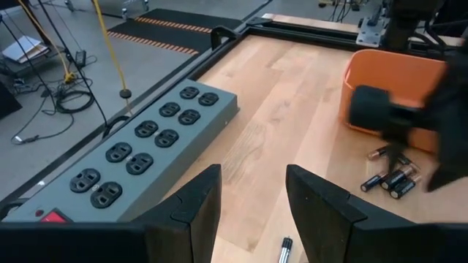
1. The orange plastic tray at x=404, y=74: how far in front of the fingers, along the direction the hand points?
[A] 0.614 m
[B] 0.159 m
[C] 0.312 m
[C] 0.312 m
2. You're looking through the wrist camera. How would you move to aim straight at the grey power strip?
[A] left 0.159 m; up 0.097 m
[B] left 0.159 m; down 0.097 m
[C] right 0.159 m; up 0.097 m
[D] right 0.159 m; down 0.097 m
[B] left 0.159 m; down 0.097 m
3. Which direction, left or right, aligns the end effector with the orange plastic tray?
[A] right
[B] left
[A] right
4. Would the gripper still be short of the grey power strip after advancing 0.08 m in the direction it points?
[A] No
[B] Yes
[B] Yes
